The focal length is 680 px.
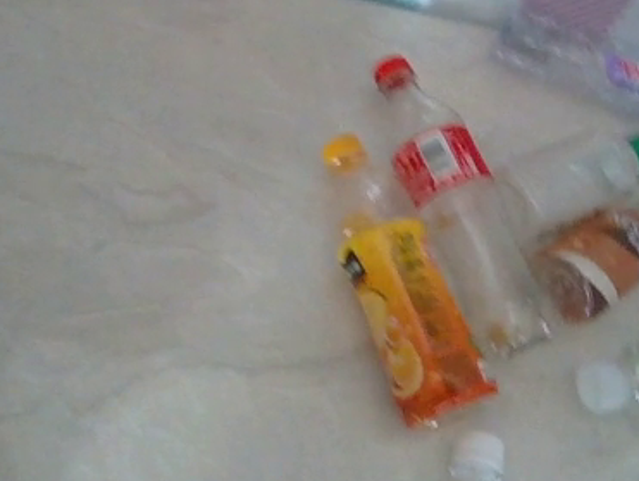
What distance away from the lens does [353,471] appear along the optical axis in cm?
43.6

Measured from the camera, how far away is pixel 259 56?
0.56m

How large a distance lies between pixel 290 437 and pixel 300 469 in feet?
0.07

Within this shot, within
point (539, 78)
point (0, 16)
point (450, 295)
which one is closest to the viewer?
point (450, 295)

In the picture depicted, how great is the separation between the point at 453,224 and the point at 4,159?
0.33 meters

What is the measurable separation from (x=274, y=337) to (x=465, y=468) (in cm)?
14.6

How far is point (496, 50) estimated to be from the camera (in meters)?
0.59

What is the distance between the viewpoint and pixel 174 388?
1.441 ft

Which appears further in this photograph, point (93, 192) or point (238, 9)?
point (238, 9)

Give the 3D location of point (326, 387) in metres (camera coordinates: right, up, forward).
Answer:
(0.005, -0.096, 0.455)

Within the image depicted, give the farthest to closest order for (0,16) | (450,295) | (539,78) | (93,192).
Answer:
(539,78), (0,16), (93,192), (450,295)

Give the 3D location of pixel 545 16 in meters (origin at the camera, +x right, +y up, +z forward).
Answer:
(0.203, 0.202, 0.595)

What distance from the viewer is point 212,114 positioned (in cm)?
52.9

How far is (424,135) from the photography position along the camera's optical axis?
48.0 cm

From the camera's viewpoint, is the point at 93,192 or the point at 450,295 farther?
the point at 93,192

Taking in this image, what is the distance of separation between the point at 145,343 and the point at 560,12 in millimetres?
455

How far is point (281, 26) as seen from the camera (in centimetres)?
57.7

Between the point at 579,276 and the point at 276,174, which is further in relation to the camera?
the point at 276,174

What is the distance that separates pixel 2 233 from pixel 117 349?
117mm

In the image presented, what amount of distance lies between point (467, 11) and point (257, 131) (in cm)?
23.9

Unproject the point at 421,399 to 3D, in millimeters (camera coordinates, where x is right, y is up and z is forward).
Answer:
(60, -93, 409)

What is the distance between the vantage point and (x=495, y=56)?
590mm

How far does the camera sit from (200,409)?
436mm
